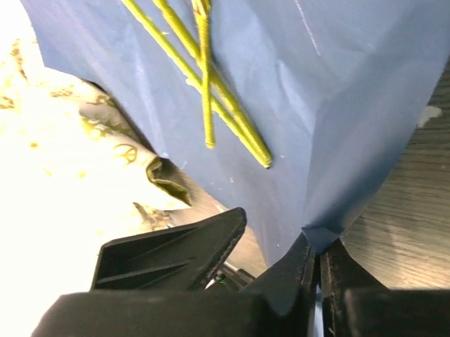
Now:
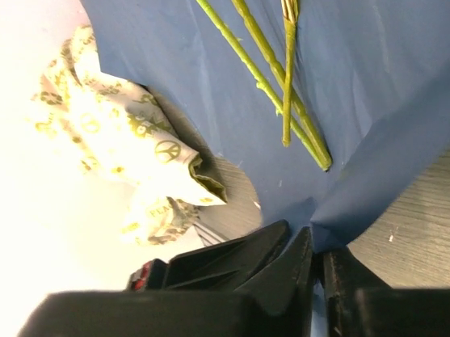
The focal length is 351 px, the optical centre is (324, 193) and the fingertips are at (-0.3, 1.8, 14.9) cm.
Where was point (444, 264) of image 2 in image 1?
[395, 272]
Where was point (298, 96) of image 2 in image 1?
[229, 92]
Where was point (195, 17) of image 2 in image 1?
[127, 10]
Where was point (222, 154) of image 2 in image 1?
[167, 155]
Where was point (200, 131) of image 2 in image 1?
[144, 130]
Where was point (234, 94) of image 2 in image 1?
[172, 91]
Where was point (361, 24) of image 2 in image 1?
[280, 13]
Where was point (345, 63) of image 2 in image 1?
[269, 55]
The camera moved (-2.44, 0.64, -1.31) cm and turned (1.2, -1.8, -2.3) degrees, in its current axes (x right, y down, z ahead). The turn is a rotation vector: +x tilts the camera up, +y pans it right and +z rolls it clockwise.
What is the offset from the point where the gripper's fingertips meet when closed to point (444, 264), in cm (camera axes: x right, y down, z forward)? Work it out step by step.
Same point in image 1: (395, 272)
Lens distortion: small
With the camera's turn undone = (395, 272) rotated by (-1.2, 1.8, 2.3) degrees = (404, 283)
Parallax in x = 404 - 444 = -40 px
Pixels from centre = 404 - 324 = 80 px
Depth = (focal length · move right - pixels from centre · move ahead) / parallax = (351 · (-2.44) - 80 · (-1.31)) / (-40) = (-856.44 - (-104.8)) / (-40) = -751.64 / (-40) = 18.8 cm
Right of the camera = (x - centre x) · depth / focal length = (444 - 324) · 18.8 / 351 = 6.4 cm
Down from the camera = (y - centre y) · depth / focal length = (264 - 193) · 18.8 / 351 = 3.8 cm
From the fingertips = (right, down, depth) - fingertips = (6.4, 3.8, 18.8) - (-0.3, 1.8, 14.9) = (6.7, 2.0, 3.9) cm
If I closed now, would that point be between the fingertips? no
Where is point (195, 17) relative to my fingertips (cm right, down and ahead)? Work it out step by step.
Same point in image 1: (127, 10)
Lens distortion: small
With the camera's turn undone = (127, 10) rotated by (-1.2, 1.8, 2.3) degrees = (150, 15)
Parallax in x = 150 - 195 = -45 px
Pixels from centre = 150 - 324 = -174 px
Depth = (focal length · move right - pixels from centre · move ahead) / parallax = (351 · (-2.44) - (-174) · (-1.31)) / (-45) = (-856.44 - 227.94) / (-45) = -1084.38 / (-45) = 24.1 cm
Right of the camera ≈ -8.9 cm
Down from the camera ≈ -12.3 cm
From the fingertips = (right, down, depth) - fingertips = (-8.9, -12.3, 24.1) - (-0.3, 1.8, 14.9) = (-8.6, -14.1, 9.2) cm
If I closed now, would that point be between the fingertips? no
